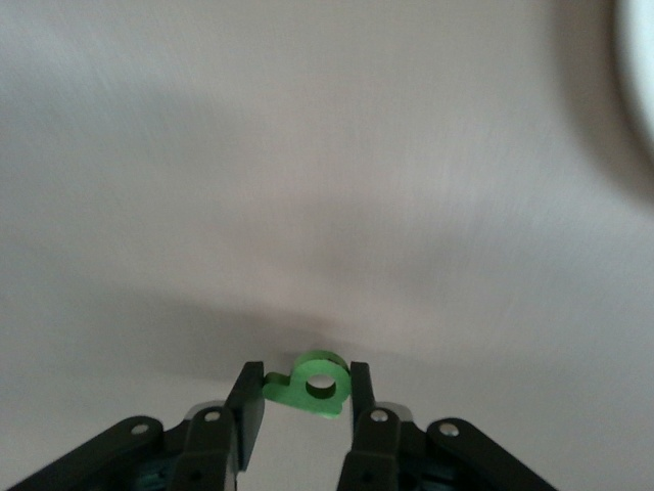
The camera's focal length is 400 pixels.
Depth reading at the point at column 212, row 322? 16.7 cm
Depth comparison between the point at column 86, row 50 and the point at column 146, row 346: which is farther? the point at column 146, row 346
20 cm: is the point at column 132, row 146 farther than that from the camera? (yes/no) no
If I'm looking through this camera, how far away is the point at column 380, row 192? 16.0 cm
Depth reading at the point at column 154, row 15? 14.0 cm
